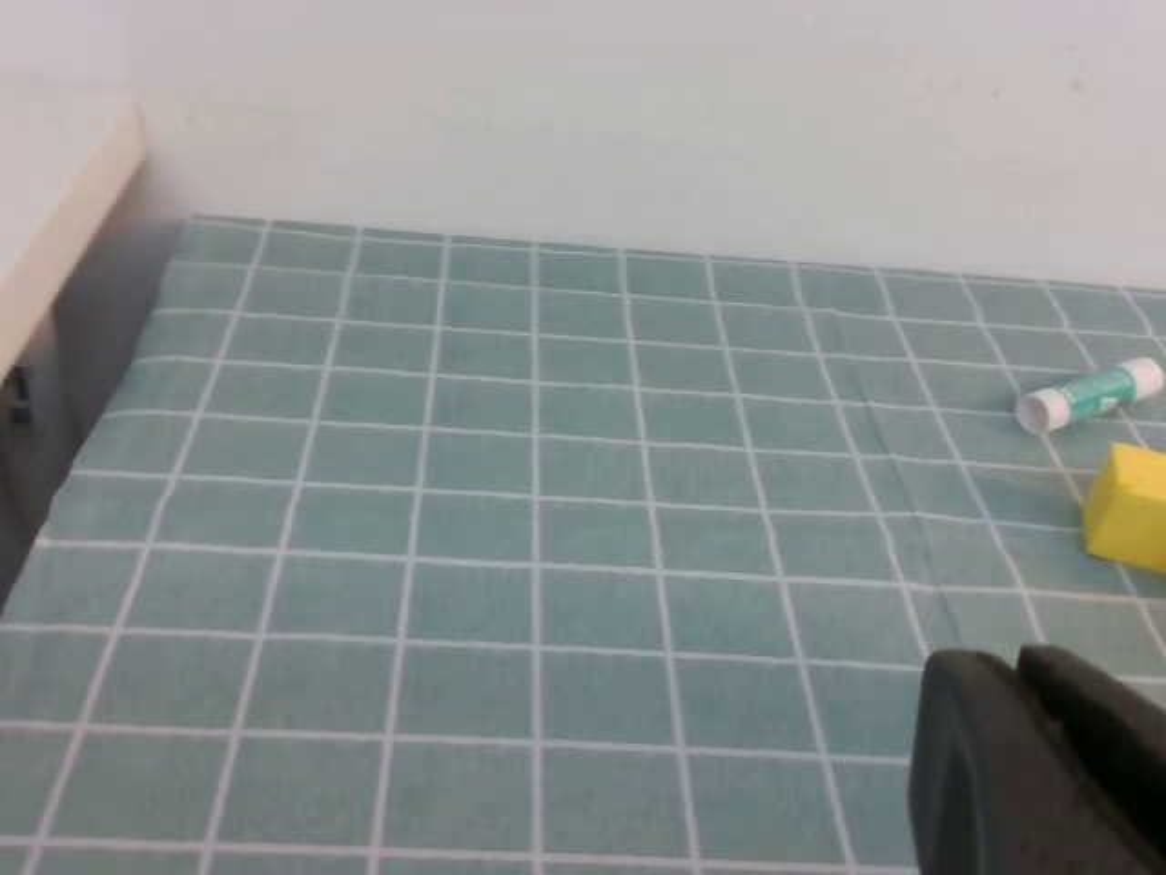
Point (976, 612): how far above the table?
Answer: Roughly 0.000 m.
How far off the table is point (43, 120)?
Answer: Roughly 0.055 m.
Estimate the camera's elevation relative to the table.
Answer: Roughly 0.298 m.
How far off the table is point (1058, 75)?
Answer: Roughly 0.114 m.
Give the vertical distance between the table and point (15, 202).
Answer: Roughly 0.054 m.
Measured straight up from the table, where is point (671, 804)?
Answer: Roughly 0.000 m.
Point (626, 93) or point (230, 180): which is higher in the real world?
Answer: Point (626, 93).
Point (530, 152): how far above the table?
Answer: Roughly 0.048 m.
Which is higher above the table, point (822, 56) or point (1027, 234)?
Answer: Point (822, 56).
